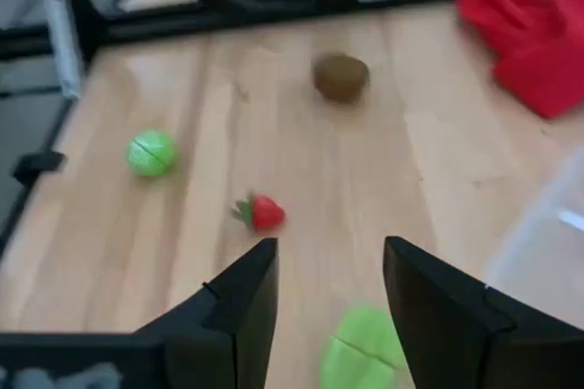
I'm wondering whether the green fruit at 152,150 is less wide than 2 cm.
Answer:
no
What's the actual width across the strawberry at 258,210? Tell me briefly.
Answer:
The strawberry at 258,210: about 3.9 cm.
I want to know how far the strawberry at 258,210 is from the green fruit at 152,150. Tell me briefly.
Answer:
They're about 13.6 cm apart.
